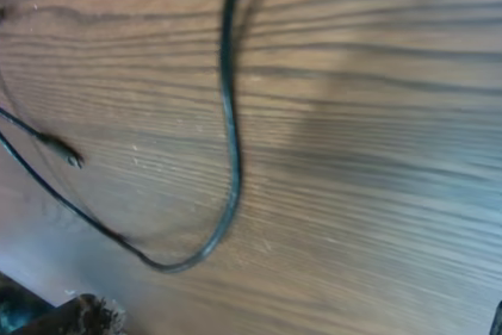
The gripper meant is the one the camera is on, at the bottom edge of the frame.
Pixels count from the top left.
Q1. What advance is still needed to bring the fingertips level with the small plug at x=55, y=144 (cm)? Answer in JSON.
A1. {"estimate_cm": 18.9}

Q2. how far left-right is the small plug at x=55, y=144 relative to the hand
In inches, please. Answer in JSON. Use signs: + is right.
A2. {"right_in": -7.1}

